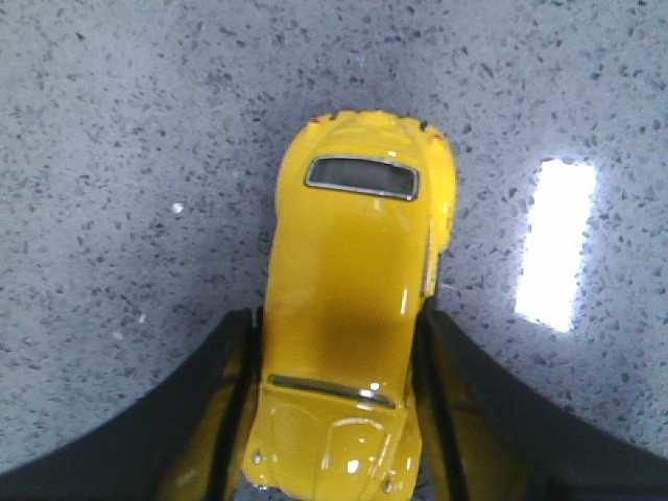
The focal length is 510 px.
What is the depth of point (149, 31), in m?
0.164
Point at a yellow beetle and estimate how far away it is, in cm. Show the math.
Pixel: (365, 193)
Edges: (267, 296), (417, 314)
Apparent size = sqrt((417 - 267)^2 + (314 - 296)^2) = 151 px
Physical size: about 3.4 cm
Distance = focal length * physical size / apparent size = 510 * 3.4 / 151 = 11.5 cm
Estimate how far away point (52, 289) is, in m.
0.171
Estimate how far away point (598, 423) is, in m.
0.138
